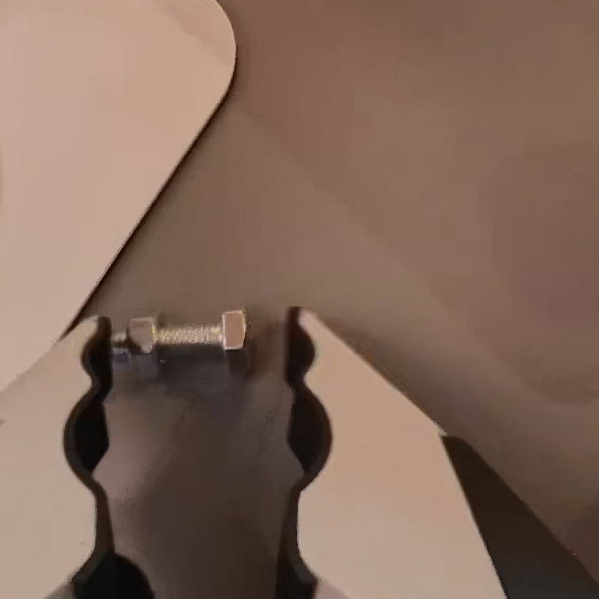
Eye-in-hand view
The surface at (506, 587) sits 70 millimeters from the camera.
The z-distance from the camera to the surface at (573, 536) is 140 millimeters.
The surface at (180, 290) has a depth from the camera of 160 millimeters.
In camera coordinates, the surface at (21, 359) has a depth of 149 millimeters.
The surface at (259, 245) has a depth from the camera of 164 millimeters.
